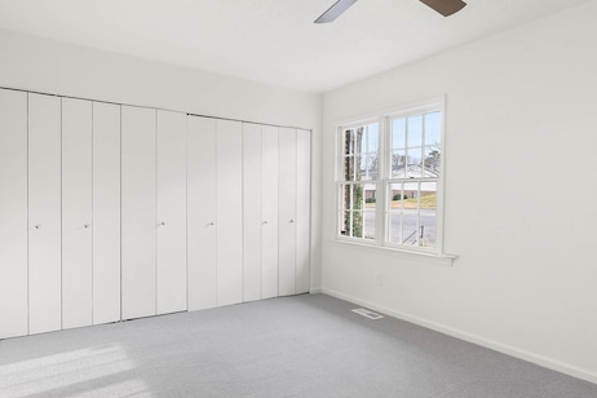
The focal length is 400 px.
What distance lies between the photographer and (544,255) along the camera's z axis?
10.3 feet

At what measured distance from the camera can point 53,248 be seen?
12.7 ft

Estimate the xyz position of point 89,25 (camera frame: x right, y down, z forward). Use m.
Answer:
(-1.77, -1.48, 3.44)

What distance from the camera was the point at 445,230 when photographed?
3881 mm

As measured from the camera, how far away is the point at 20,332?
146 inches

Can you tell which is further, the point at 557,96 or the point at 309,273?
the point at 309,273

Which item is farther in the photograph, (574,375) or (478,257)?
(478,257)

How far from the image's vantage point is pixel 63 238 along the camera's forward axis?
12.8 ft

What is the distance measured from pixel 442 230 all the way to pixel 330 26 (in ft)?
7.07

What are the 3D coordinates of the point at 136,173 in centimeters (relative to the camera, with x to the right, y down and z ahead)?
(-168, -26, 424)

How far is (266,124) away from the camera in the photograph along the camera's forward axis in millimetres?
5096

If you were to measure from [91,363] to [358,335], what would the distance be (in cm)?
223

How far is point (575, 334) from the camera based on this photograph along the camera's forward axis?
295cm

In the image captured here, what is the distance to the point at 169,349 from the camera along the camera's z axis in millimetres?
3440

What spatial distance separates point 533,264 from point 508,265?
0.67ft

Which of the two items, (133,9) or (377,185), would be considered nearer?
(133,9)

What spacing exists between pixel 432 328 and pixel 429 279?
47 centimetres

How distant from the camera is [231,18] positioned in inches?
128

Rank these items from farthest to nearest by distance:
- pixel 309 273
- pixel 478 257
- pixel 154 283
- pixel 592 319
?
pixel 309 273, pixel 154 283, pixel 478 257, pixel 592 319

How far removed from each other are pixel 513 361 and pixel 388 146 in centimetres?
246

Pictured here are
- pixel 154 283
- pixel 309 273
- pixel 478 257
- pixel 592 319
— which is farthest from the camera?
pixel 309 273

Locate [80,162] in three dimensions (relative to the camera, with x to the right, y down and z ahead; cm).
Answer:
(-211, -36, 396)

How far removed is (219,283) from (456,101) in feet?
10.7
